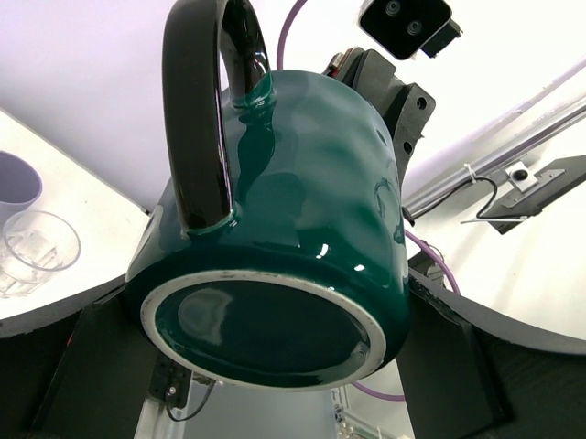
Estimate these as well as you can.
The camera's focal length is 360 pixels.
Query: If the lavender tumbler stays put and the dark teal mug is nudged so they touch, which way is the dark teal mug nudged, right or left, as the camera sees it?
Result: left
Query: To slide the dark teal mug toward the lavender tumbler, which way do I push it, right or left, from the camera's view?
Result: left
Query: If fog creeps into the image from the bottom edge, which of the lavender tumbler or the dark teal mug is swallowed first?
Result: the dark teal mug
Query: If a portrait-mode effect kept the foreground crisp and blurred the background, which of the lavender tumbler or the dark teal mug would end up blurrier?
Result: the lavender tumbler
